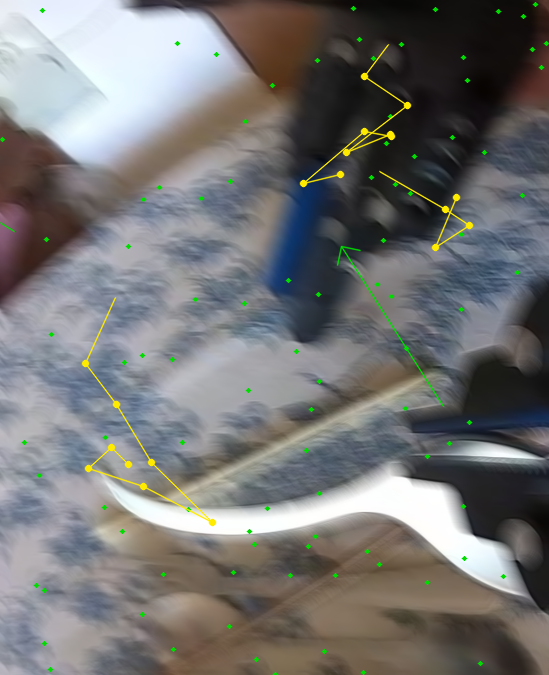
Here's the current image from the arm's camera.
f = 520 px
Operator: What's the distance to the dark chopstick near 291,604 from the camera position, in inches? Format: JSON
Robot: {"result_in": 7.2}
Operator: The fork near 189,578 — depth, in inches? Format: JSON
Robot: {"result_in": 8.4}
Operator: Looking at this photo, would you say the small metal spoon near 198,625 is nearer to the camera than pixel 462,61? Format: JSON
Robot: {"result": false}
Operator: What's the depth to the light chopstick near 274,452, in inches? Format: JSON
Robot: {"result_in": 8.8}
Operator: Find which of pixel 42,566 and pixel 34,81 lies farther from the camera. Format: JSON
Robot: {"result": "pixel 34,81"}
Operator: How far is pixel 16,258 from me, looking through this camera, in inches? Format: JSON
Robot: {"result_in": 40.1}
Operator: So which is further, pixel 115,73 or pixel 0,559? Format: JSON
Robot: {"result": "pixel 115,73"}
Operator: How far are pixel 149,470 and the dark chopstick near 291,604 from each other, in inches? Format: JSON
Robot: {"result_in": 4.5}
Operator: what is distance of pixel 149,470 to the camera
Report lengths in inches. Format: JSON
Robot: {"result_in": 10.4}
